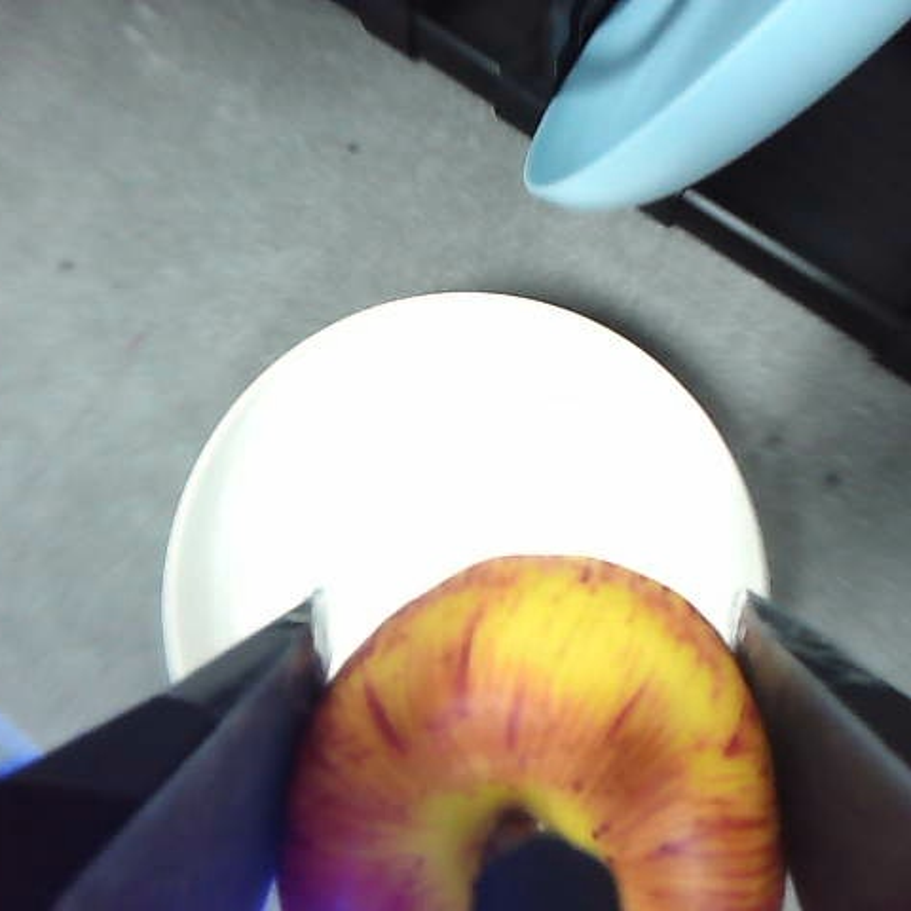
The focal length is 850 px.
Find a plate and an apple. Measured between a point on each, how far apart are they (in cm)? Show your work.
Plate: pixel (464, 458), depth ≈ 31.3 cm
Apple: pixel (536, 729), depth ≈ 9.3 cm
Offset in the image plane ≈ 3.8 cm
Depth offset = 31.3 - 9.3 = 22.0 cm
Straight-line distance = √(offset in the image plane² + depth offset²) = √(3.8² + 22.0²) = 22.3 cm
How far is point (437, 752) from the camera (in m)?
0.094
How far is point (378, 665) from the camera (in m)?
0.103
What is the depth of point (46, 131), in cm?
33.9
